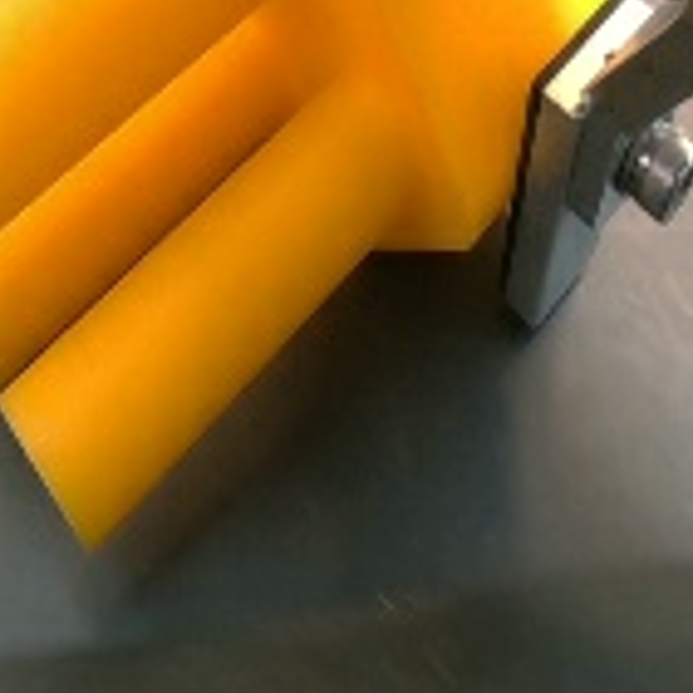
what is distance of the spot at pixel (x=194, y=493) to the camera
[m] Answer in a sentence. The z-distance from the camera to the spot at pixel (x=194, y=493) is 0.119 m.
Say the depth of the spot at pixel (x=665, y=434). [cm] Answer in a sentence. The range from the camera to the spot at pixel (x=665, y=434) is 12.6 cm.
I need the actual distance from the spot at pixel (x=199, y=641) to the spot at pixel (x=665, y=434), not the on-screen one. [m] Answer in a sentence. The 3D distance between the spot at pixel (x=199, y=641) and the spot at pixel (x=665, y=434) comes to 0.077 m.
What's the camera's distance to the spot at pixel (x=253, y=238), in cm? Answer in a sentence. Along the camera's viewing axis, the spot at pixel (x=253, y=238) is 10.3 cm out.
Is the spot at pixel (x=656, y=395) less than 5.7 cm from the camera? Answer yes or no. no
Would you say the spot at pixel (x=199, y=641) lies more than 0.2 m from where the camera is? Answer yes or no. no
